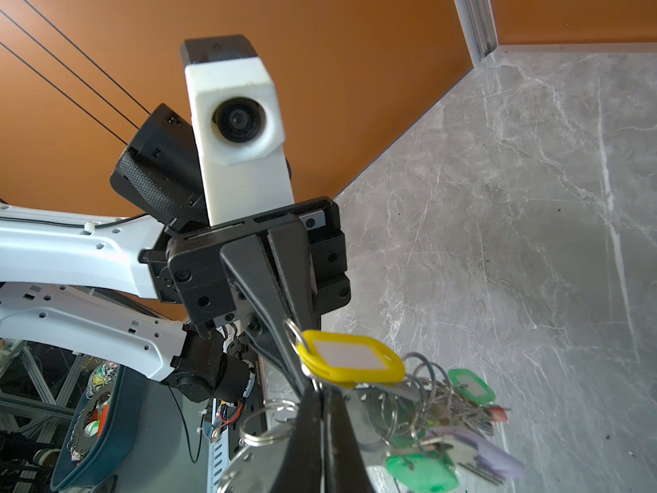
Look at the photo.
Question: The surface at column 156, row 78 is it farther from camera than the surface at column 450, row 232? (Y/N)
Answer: Y

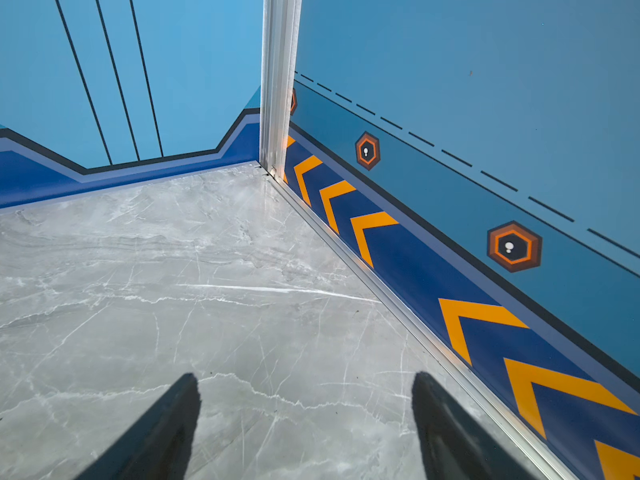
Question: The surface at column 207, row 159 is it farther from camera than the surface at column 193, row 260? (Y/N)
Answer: Y

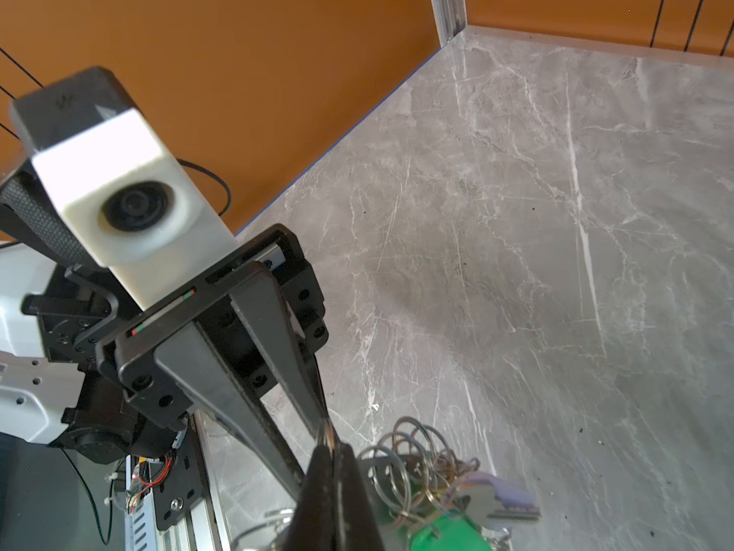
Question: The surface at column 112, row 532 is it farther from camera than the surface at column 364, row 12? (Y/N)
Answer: N

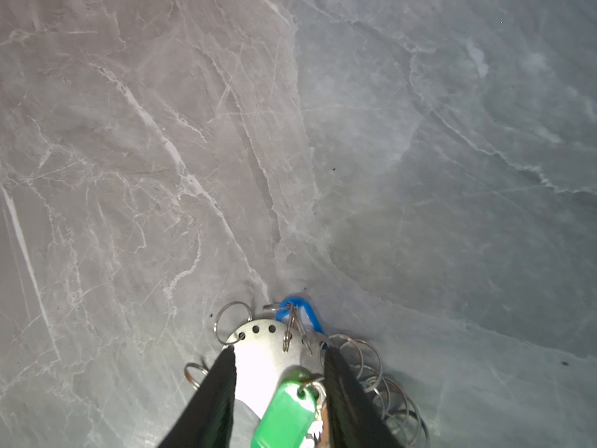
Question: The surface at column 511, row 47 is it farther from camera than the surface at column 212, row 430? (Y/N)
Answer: Y

